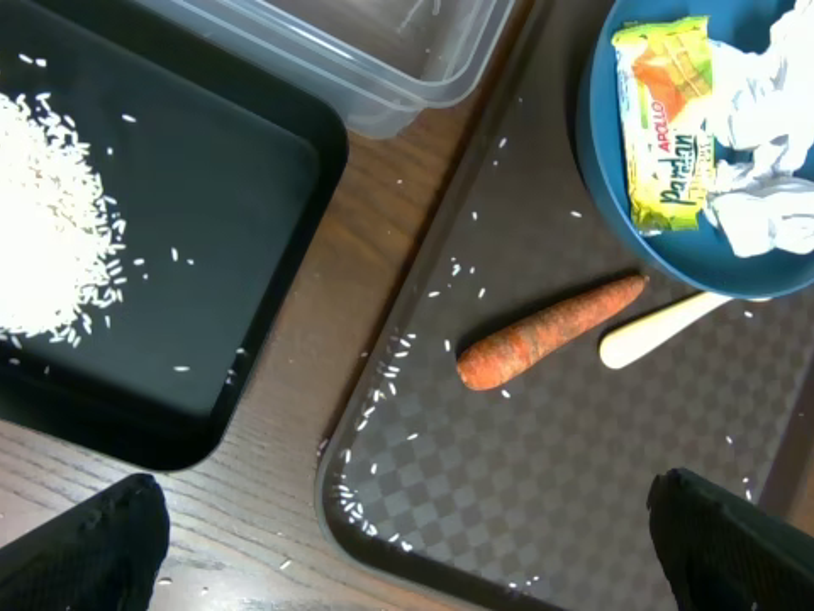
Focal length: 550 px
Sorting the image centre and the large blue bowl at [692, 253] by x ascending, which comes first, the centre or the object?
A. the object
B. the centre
B
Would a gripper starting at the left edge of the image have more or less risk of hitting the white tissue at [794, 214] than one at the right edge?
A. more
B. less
B
